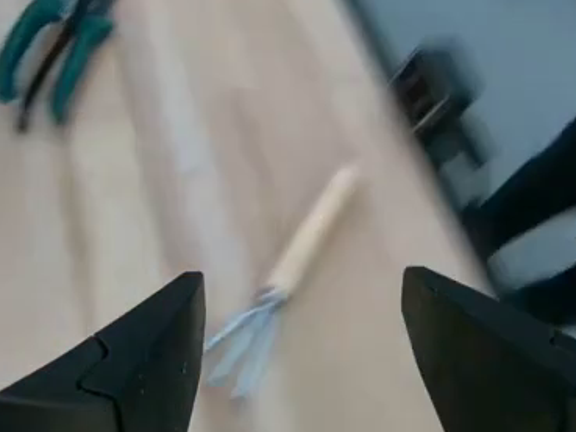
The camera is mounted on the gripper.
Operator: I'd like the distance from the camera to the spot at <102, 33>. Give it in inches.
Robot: 12.8 inches
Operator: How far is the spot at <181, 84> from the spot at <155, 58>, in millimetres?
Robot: 28 millimetres
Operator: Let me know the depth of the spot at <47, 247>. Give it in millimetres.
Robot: 266 millimetres
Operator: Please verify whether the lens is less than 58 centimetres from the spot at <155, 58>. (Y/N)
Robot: Y
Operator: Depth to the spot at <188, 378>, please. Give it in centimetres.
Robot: 8.9 centimetres
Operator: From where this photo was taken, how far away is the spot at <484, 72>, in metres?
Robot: 1.604 metres
